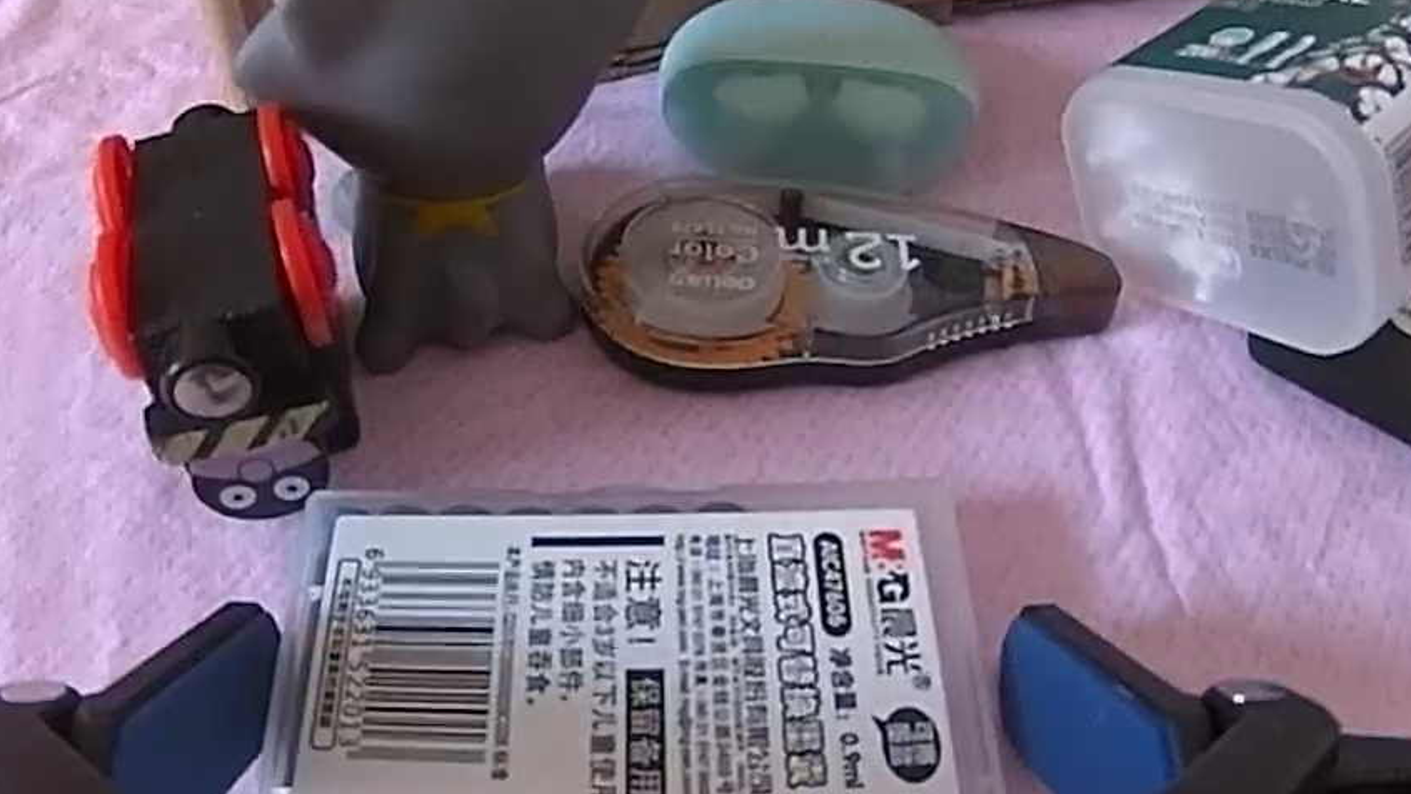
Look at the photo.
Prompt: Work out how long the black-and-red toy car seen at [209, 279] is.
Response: 5.7 cm

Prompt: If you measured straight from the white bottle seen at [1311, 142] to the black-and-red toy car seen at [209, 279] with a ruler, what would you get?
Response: 14.6 cm

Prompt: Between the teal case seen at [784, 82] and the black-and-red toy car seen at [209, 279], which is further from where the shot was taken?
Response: the teal case

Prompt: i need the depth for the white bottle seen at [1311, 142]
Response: 15.2 cm

